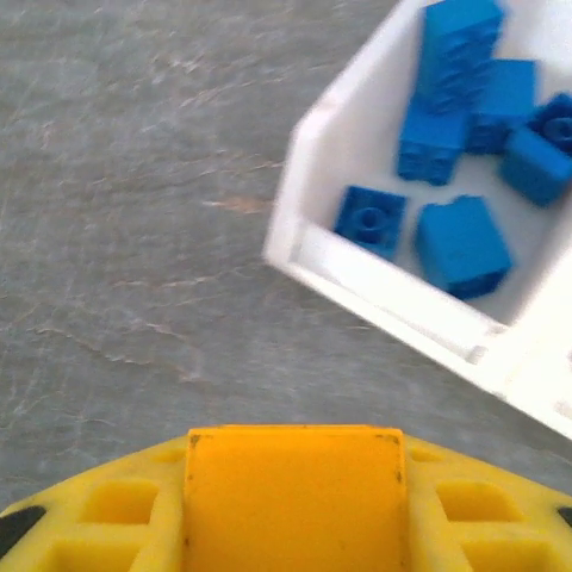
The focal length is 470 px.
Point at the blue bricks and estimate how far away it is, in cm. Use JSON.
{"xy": [462, 244], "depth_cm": 20.8}
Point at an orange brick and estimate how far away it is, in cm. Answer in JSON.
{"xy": [293, 489], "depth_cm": 6.6}
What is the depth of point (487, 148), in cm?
25.2
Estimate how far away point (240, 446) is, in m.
0.068
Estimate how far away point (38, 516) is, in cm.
6.2
